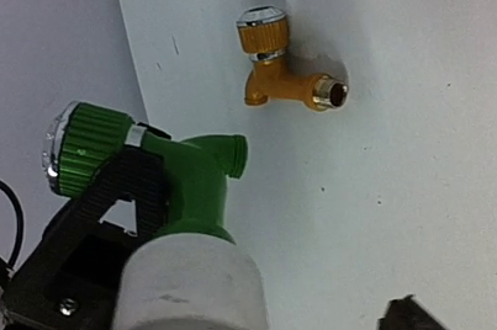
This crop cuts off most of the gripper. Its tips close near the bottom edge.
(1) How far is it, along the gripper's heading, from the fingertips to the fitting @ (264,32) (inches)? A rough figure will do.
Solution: 10
